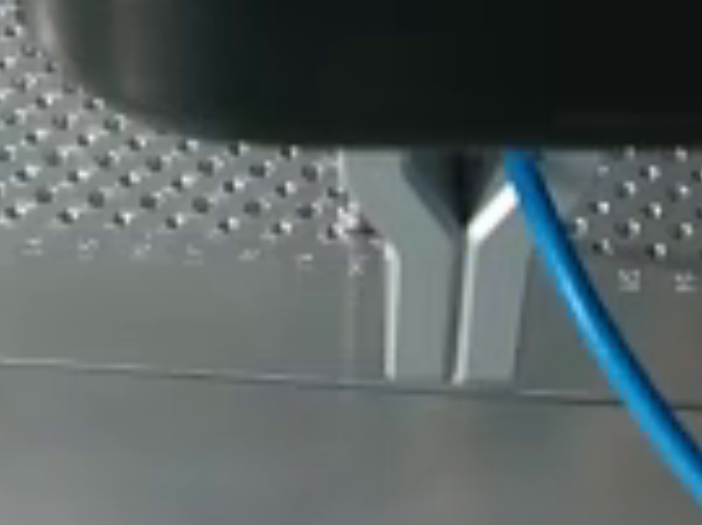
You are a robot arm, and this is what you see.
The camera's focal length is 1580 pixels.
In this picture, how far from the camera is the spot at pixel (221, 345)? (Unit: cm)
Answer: I'd say 55.2 cm.
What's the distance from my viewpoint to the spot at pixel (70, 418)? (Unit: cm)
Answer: Looks like 53.0 cm.
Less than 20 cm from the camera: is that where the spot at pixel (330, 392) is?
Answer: No
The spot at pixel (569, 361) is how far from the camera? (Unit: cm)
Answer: The spot at pixel (569, 361) sits about 55.1 cm away.
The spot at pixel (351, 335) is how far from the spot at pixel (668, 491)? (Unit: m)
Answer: My estimate is 0.121 m.
